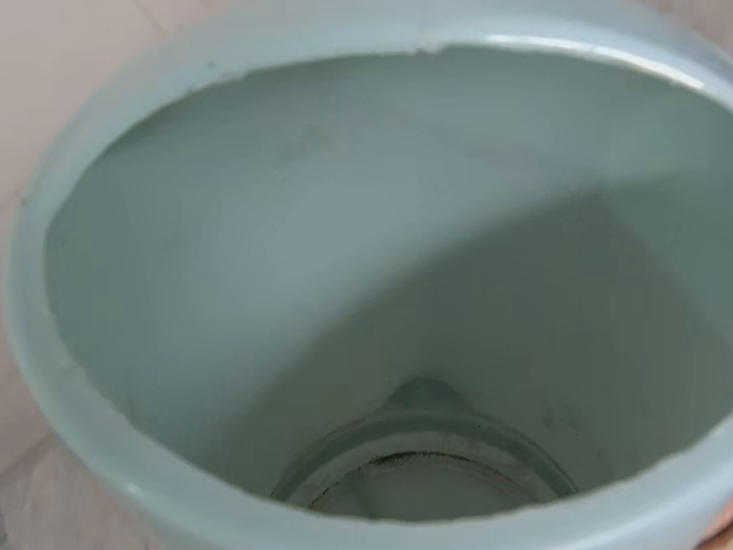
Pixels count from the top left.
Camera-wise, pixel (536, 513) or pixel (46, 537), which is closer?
Pixel (536, 513) is the nearer one.
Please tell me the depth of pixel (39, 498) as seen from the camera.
About 65.6 cm from the camera.
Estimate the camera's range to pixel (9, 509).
Depth: 66.7 cm.
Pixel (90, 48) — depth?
I'd estimate 51.5 cm.
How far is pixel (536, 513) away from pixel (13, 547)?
They're about 71.0 cm apart.
